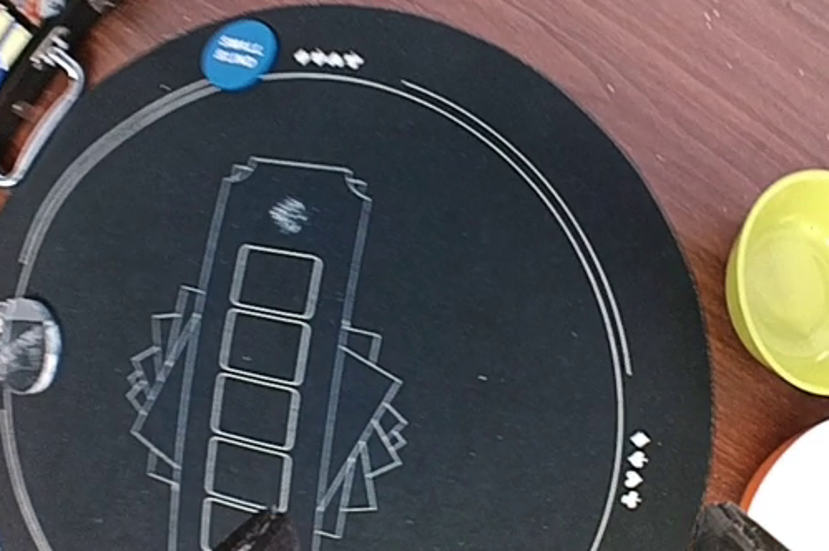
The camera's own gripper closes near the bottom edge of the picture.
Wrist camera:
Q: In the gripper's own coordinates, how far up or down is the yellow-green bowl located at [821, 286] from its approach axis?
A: down: 4.9 cm
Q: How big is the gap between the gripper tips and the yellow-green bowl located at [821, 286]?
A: approx. 27.0 cm
